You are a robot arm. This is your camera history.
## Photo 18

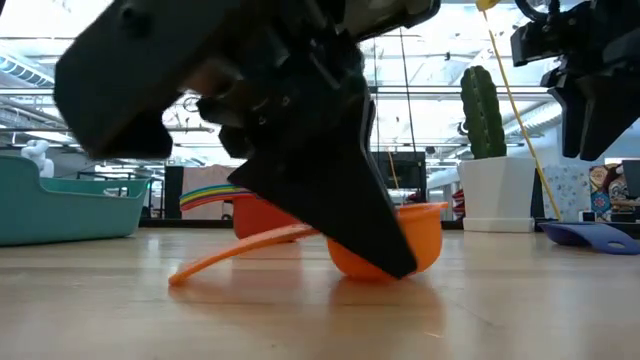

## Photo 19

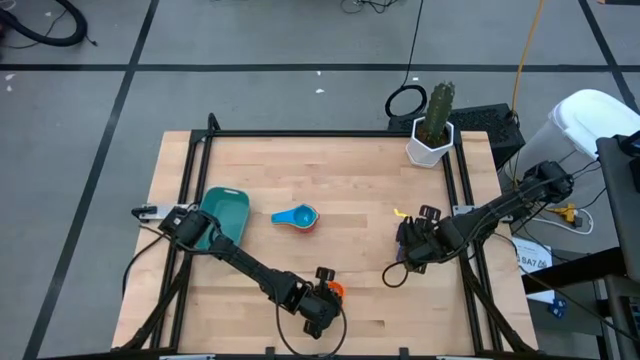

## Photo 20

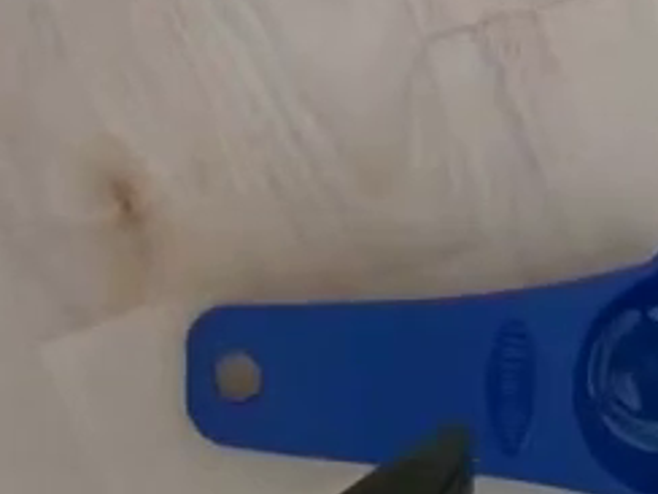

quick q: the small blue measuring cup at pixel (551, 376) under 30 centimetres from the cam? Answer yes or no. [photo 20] yes
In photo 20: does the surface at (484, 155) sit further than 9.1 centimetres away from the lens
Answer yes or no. yes
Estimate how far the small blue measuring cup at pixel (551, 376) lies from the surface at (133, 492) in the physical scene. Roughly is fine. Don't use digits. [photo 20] nine centimetres
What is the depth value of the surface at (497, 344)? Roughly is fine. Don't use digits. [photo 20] seventeen centimetres
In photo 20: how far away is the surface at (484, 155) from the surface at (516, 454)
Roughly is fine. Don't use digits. six centimetres
